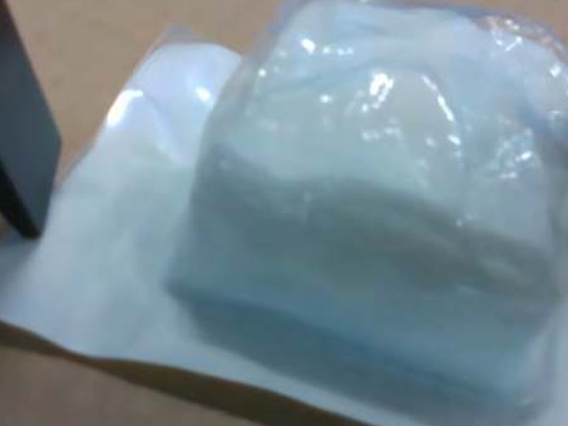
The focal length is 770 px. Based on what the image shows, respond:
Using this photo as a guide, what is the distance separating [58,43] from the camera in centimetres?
15.5

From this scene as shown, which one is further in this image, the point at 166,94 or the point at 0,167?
the point at 166,94

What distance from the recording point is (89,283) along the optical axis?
107 mm

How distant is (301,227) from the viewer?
94 millimetres

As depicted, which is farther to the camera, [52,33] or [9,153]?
[52,33]

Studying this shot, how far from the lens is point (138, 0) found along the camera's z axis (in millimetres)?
170

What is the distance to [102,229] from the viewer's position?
115 mm

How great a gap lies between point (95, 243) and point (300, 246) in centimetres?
3.4

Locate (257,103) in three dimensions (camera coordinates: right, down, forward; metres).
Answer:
(-0.003, -0.014, 0.099)

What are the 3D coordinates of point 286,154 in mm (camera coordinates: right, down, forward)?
(0, -7, 93)

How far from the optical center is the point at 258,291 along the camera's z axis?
10.2 centimetres

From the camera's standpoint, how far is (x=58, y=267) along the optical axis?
0.109 metres

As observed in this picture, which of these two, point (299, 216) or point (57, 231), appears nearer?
point (299, 216)

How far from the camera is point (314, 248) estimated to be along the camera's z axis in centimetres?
9.5

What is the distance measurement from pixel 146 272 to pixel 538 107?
58 millimetres

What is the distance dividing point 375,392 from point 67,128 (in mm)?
72

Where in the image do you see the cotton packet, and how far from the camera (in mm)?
[381, 221], 91 mm
